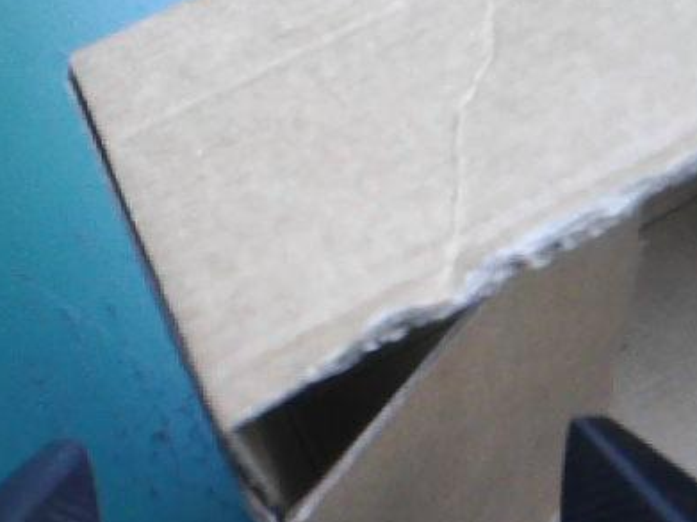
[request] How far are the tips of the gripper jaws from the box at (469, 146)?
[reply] Roughly 5.6 cm.
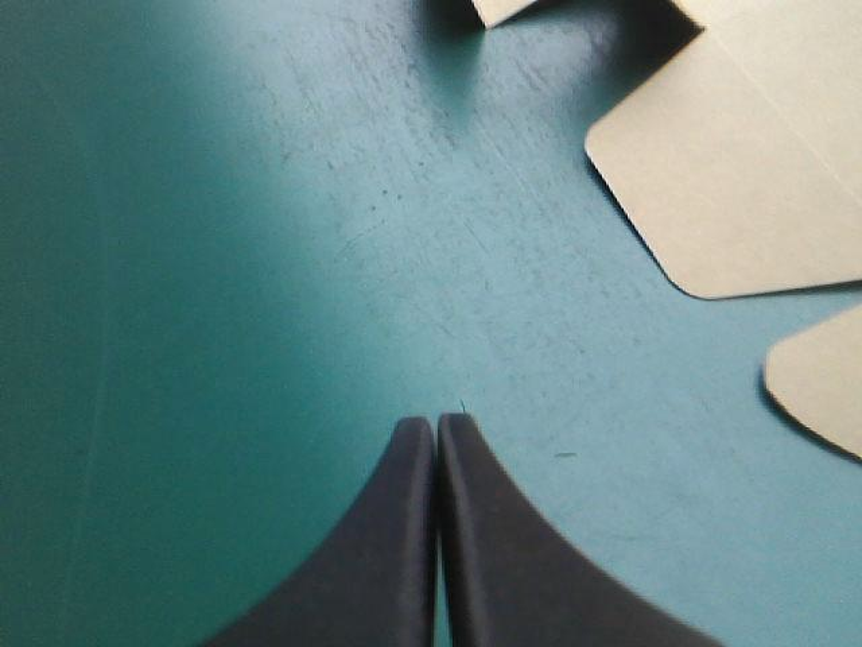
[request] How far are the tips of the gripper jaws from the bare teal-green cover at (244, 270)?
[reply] Roughly 28.8 cm.
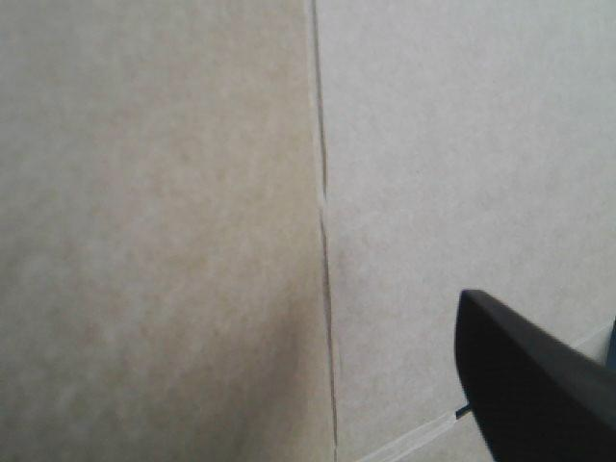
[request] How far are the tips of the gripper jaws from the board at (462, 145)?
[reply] Roughly 8.9 cm.
